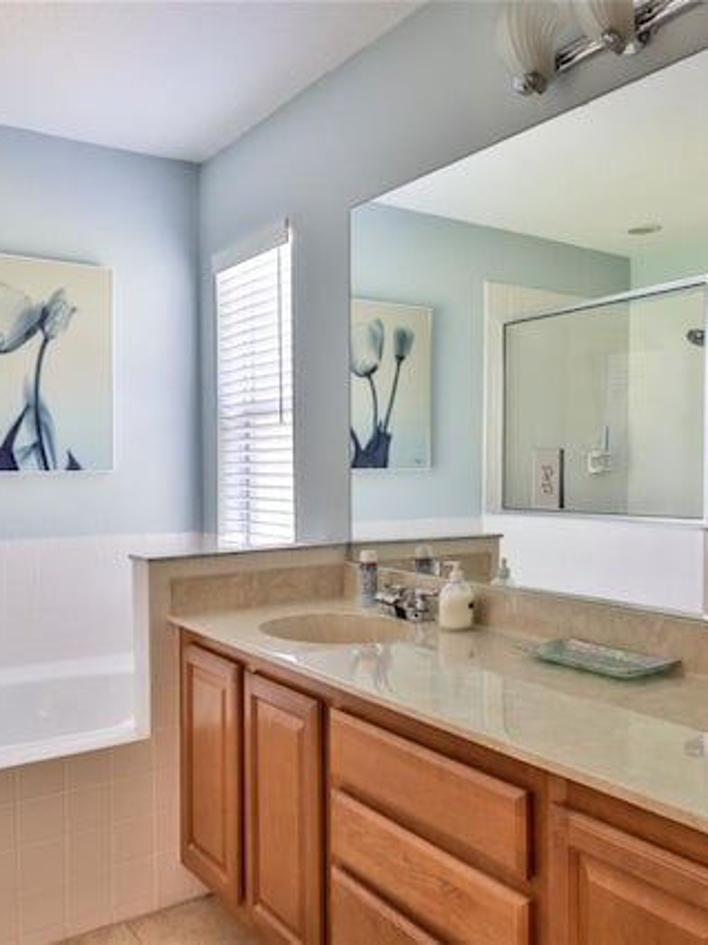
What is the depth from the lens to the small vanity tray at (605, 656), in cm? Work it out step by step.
Edge pixels: (532, 647), (669, 673)
Actual span across the view ~ 29.0 cm
Span in pixels = sqrt((669 - 532)**2 + (673 - 647)**2) = 139 px
Focal length ~ 840 px
Depth = focal length * actual span / span in pixels = 840 * 29.0 / 139 = 175.3 cm
